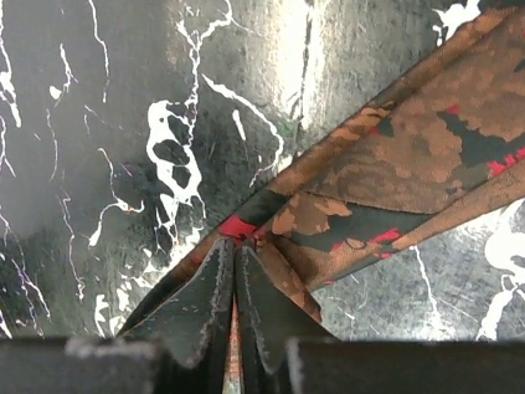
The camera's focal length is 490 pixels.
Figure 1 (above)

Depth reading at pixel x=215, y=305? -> Approximately 9.9 cm.
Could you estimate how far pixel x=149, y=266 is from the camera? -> It's 23.3 cm away.
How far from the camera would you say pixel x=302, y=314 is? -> 9.2 cm or so.
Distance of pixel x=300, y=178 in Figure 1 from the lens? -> Roughly 16.6 cm from the viewpoint.
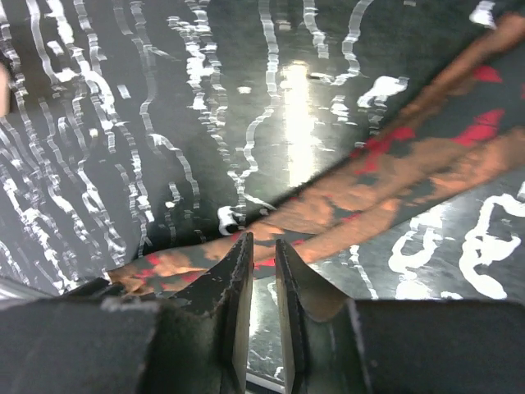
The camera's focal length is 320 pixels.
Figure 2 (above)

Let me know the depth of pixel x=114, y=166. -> Roughly 28.4 cm from the viewpoint.
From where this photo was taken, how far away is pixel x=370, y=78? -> That's 16.6 cm.
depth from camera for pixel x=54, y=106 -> It's about 28.1 cm away.
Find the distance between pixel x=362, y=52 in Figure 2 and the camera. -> About 16.1 cm.
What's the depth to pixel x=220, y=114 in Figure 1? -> Roughly 17.8 cm from the viewpoint.
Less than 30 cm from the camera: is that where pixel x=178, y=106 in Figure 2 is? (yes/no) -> Yes.
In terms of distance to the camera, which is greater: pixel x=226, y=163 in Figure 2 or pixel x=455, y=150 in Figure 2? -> I'd go with pixel x=226, y=163 in Figure 2.
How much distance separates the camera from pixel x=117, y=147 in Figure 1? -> Close to 20.7 cm.
